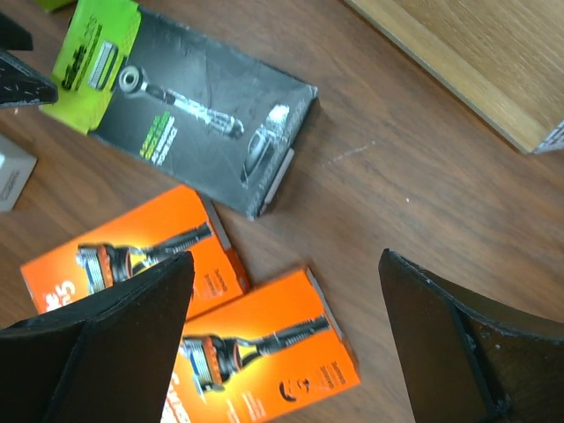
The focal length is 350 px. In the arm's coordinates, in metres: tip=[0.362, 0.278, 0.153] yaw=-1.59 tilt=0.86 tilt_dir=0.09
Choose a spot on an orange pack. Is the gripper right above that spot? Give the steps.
Orange pack: at (267, 354)
Where the gripper would land: (309, 235)
Offset right in the picture ≈ -0.032 m
Offset up in the picture ≈ -0.094 m
Picture right, in the arm's axes = (cos(yaw), sin(yaw)) = (cos(-1.59), sin(-1.59)) = (-0.019, -1.000)
Picture up, in the arm's axes = (-sin(yaw), cos(yaw)) = (1.000, -0.019)
Move = offset right × picture right + offset up × picture up = -0.032 × (-0.019, -1.000) + (-0.094) × (1.000, -0.019) = (-0.093, 0.034) m
Target = tip + move = (0.362, 0.278) + (-0.093, 0.034) = (0.269, 0.312) m
Length of the move = √((-0.093)² + 0.034²) = 0.099 m
Lined up (within 0.02 m)? 0.099 ≥ 0.02, so no
